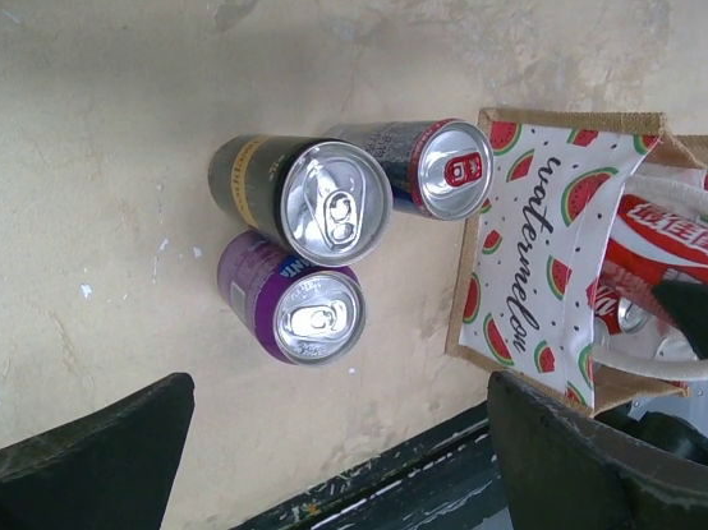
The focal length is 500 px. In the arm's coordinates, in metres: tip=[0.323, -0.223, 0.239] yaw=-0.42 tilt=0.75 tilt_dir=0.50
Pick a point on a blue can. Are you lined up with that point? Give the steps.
Blue can: at (417, 166)
Spot straight below the gripper: (188, 262)
Gap right in the picture ≈ 0.088 m
Gap up in the picture ≈ 0.063 m
Picture right, in the arm's axes = (cos(yaw), sin(yaw)) = (cos(-0.42), sin(-0.42)) = (0.913, -0.408)
Picture up, in the arm's axes = (-sin(yaw), cos(yaw)) = (0.408, 0.913)
Move = gap right * picture right + gap up * picture up = 0.088 * (0.913, -0.408) + 0.063 * (0.408, 0.913) = (0.106, 0.022) m
Target = tip + move = (0.323, -0.223) + (0.106, 0.022) = (0.429, -0.201) m
Distance to move = sqrt(0.106^2 + 0.022^2) = 0.108 m
Lined up (within 0.02 m)? 0.108 >= 0.02, so no
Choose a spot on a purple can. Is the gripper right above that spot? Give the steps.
Purple can: at (293, 300)
Spot straight below the gripper: (188, 262)
Gap right in the picture ≈ 0.030 m
Gap up in the picture ≈ -0.004 m
Picture right, in the arm's axes = (cos(yaw), sin(yaw)) = (cos(-0.42), sin(-0.42)) = (0.913, -0.408)
Picture up, in the arm's axes = (-sin(yaw), cos(yaw)) = (0.408, 0.913)
Move = gap right * picture right + gap up * picture up = 0.030 * (0.913, -0.408) + (-0.004) * (0.408, 0.913) = (0.026, -0.016) m
Target = tip + move = (0.323, -0.223) + (0.026, -0.016) = (0.349, -0.239) m
Distance to move = sqrt(0.026^2 + (-0.016)^2) = 0.031 m
Lined up (within 0.02 m)? 0.031 >= 0.02, so no
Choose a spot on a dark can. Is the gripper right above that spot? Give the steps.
Dark can: at (303, 193)
Spot straight below the gripper: (188, 262)
Gap right in the picture ≈ 0.022 m
Gap up in the picture ≈ 0.051 m
Picture right, in the arm's axes = (cos(yaw), sin(yaw)) = (cos(-0.42), sin(-0.42)) = (0.913, -0.408)
Picture up, in the arm's axes = (-sin(yaw), cos(yaw)) = (0.408, 0.913)
Move = gap right * picture right + gap up * picture up = 0.022 * (0.913, -0.408) + 0.051 * (0.408, 0.913) = (0.041, 0.038) m
Target = tip + move = (0.323, -0.223) + (0.041, 0.038) = (0.364, -0.185) m
Distance to move = sqrt(0.041^2 + 0.038^2) = 0.056 m
Lined up (within 0.02 m)? 0.056 >= 0.02, so no
